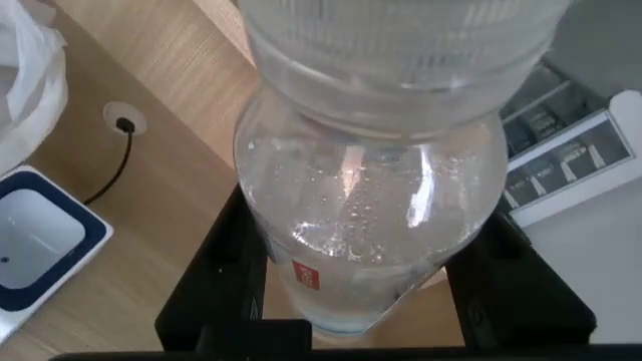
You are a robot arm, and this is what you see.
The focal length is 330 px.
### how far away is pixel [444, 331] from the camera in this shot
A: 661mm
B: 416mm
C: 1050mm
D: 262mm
B: 416mm

